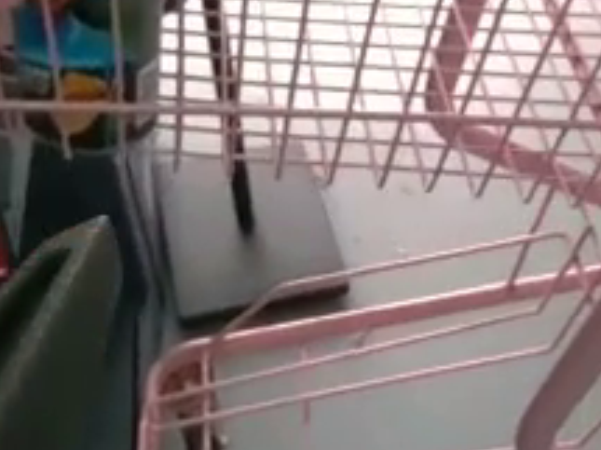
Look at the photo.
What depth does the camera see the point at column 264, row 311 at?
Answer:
It's 114.4 centimeters away.
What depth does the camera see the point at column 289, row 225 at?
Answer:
It's 122.3 centimeters away.
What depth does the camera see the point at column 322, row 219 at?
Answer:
It's 123.3 centimeters away.
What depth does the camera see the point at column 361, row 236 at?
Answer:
It's 124.4 centimeters away.
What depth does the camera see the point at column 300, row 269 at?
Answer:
It's 117.4 centimeters away.
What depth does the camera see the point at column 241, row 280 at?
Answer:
It's 116.2 centimeters away.
